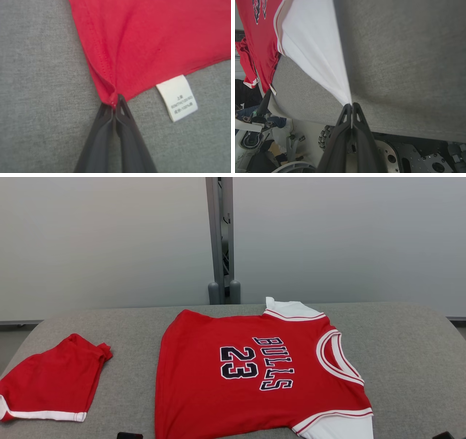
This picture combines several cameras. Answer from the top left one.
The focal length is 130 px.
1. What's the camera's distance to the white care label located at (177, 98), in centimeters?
approximately 10.6 centimeters
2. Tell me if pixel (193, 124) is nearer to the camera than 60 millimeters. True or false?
false
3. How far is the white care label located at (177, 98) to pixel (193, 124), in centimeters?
approximately 2.2 centimeters
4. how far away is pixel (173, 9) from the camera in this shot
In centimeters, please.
approximately 13.0 centimeters
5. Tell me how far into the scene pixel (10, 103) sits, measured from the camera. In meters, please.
approximately 0.086 meters
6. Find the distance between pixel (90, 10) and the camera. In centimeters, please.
approximately 11.6 centimeters
